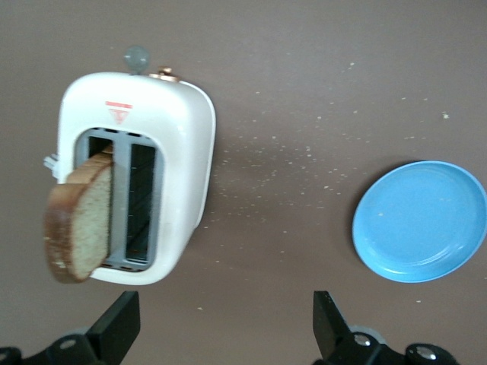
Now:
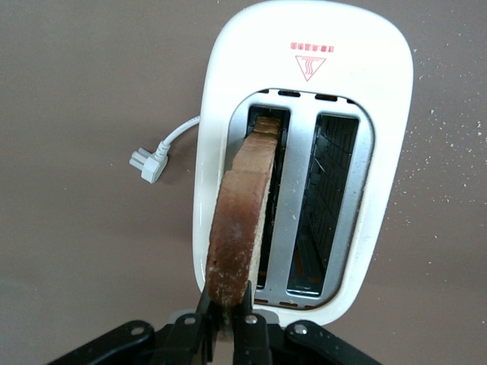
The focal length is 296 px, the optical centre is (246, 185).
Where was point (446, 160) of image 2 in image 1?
[287, 174]
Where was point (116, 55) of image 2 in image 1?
[34, 82]
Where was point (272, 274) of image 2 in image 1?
[115, 248]
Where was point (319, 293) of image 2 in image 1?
[147, 261]
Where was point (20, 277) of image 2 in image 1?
out of view
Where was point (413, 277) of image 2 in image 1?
[272, 264]
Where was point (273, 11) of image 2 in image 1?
[96, 81]
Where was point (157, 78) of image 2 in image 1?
hidden
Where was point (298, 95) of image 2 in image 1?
[116, 132]
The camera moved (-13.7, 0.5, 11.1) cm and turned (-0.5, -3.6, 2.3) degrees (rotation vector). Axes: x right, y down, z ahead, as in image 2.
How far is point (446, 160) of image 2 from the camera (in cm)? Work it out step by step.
Same point in image 1: (287, 174)
Lens distortion: small
With the camera's turn undone = (287, 174) rotated by (0.5, 3.6, -2.3) degrees = (306, 169)
Parallax in x = 306 - 446 = -140 px
Pixels from centre = 306 - 246 = 60 px
Depth = (focal length * move right - pixels from centre * move ahead) / parallax = (296 * (-13.7) - 60 * 11.1) / (-140) = (-4055.2 - 666) / (-140) = -4721.2 / (-140) = 33.7 cm
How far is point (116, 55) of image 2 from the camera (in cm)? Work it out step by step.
Same point in image 1: (34, 82)
Lens distortion: small
With the camera's turn undone = (34, 82) rotated by (0.5, 3.6, -2.3) degrees = (57, 91)
Parallax in x = 57 - 116 = -59 px
Pixels from centre = 57 - 246 = -189 px
Depth = (focal length * move right - pixels from centre * move ahead) / parallax = (296 * (-13.7) - (-189) * 11.1) / (-59) = (-4055.2 - (-2097.9)) / (-59) = -1957.3 / (-59) = 33.2 cm
